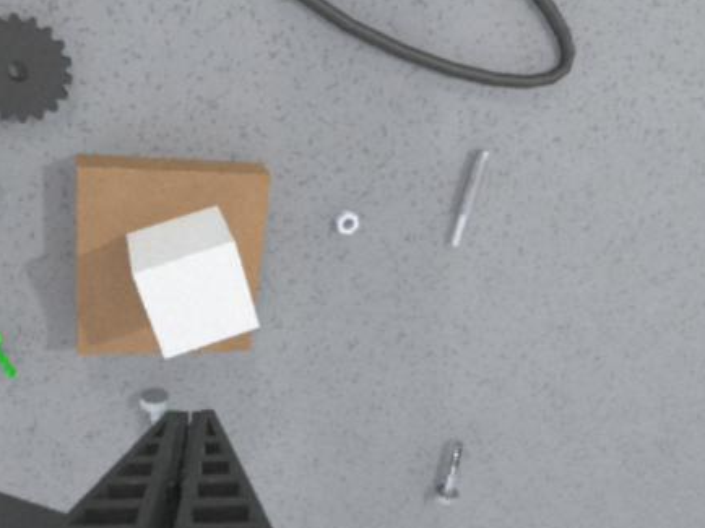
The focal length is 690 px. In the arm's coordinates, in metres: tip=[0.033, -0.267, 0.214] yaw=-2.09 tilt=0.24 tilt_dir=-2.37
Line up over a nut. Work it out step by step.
Nut: pixel (350, 226)
Spot straight below the gripper: (140, 193)
Offset right in the image ≈ 0.099 m
Offset up in the image ≈ -0.034 m
Image right, in the arm's axes = (cos(yaw), sin(yaw)) = (cos(-2.09), sin(-2.09)) = (-0.496, -0.868)
Image up, in the arm's axes = (-sin(yaw), cos(yaw)) = (0.868, -0.496)
Move = offset right · image right + offset up · image up = 0.099 · (-0.496, -0.868) + (-0.034) · (0.868, -0.496) = (-0.079, -0.069) m
Target = tip + move = (0.033, -0.267) + (-0.079, -0.069) = (-0.046, -0.336) m
Distance to move = √((-0.079)² + (-0.069)²) = 0.105 m
Lined up already (within 0.02 m)? 0.105 ≥ 0.02, so no
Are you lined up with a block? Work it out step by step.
Block: pixel (190, 281)
Spot straight below the gripper: (140, 193)
Offset right in the image ≈ 0.013 m
Offset up in the image ≈ -0.023 m
Image right, in the arm's axes = (cos(yaw), sin(yaw)) = (cos(-2.09), sin(-2.09)) = (-0.496, -0.868)
Image up, in the arm's axes = (-sin(yaw), cos(yaw)) = (0.868, -0.496)
Move = offset right · image right + offset up · image up = 0.013 · (-0.496, -0.868) + (-0.023) · (0.868, -0.496) = (-0.026, 0.000) m
Target = tip + move = (0.033, -0.267) + (-0.026, 0.000) = (0.007, -0.267) m
Distance to move = √((-0.026)² + 0.000²) = 0.026 m
Lined up (within 0.02 m)? 0.026 ≥ 0.02, so no
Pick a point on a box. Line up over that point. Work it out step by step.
Box: pixel (145, 203)
Spot straight below the gripper: (140, 193)
Offset right in the image ≈ 0.002 m
Offset up in the image ≈ -0.005 m
Image right, in the arm's axes = (cos(yaw), sin(yaw)) = (cos(-2.09), sin(-2.09)) = (-0.496, -0.868)
Image up, in the arm's axes = (-sin(yaw), cos(yaw)) = (0.868, -0.496)
Move = offset right · image right + offset up · image up = 0.002 · (-0.496, -0.868) + (-0.005) · (0.868, -0.496) = (-0.005, 0.001) m
Target = tip + move = (0.033, -0.267) + (-0.005, 0.001) = (0.028, -0.266) m
Distance to move = √((-0.005)² + 0.001²) = 0.005 m
Lined up already (within 0.02 m)? 0.005 < 0.02, so yes
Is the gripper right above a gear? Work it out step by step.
Gear: pixel (21, 47)
Spot straight below the gripper: (140, 193)
Offset right in the image ≈ -0.038 m
Offset up in the image ≈ 0.058 m
Image right, in the arm's axes = (cos(yaw), sin(yaw)) = (cos(-2.09), sin(-2.09)) = (-0.496, -0.868)
Image up, in the arm's axes = (-sin(yaw), cos(yaw)) = (0.868, -0.496)
Move = offset right · image right + offset up · image up = -0.038 · (-0.496, -0.868) + 0.058 · (0.868, -0.496) = (0.069, 0.004) m
Target = tip + move = (0.033, -0.267) + (0.069, 0.004) = (0.102, -0.263) m
Distance to move = √(0.069² + 0.004²) = 0.069 m
Lined up (within 0.02 m)? 0.069 ≥ 0.02, so no
